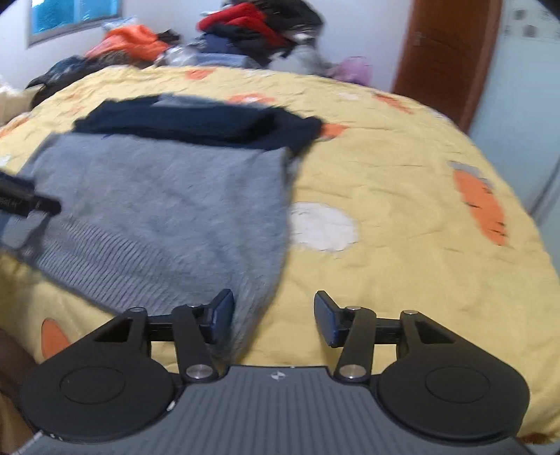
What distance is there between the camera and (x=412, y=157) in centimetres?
37.2

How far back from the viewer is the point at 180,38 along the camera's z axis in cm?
219.1

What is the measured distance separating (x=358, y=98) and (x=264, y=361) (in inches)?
26.94

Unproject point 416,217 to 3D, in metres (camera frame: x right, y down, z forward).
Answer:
(0.154, -0.018, 0.257)

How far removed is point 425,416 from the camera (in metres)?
0.037

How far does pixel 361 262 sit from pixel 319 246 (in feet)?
0.122

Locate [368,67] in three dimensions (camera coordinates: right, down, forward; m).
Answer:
(0.781, -1.414, 1.782)

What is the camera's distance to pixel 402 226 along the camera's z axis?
0.244 meters

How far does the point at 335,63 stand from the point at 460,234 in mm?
2415

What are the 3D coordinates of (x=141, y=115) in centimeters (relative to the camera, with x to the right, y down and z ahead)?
(-22.0, -19.5, 35.3)

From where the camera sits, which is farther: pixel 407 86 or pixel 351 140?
pixel 407 86

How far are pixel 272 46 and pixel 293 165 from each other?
1914mm

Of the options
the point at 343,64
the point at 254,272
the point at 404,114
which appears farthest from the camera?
the point at 343,64

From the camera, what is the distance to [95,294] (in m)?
0.150

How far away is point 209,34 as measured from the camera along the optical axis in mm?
1523

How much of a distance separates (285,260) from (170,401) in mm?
160

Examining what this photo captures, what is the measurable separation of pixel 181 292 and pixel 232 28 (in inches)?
77.55

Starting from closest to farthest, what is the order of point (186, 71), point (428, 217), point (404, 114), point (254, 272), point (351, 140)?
point (254, 272), point (428, 217), point (351, 140), point (404, 114), point (186, 71)

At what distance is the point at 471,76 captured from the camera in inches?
61.12

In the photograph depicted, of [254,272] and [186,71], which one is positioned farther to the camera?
[186,71]

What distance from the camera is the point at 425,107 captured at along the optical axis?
69.7cm

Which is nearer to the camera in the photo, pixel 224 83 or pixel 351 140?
pixel 351 140

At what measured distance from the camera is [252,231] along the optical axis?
206 mm
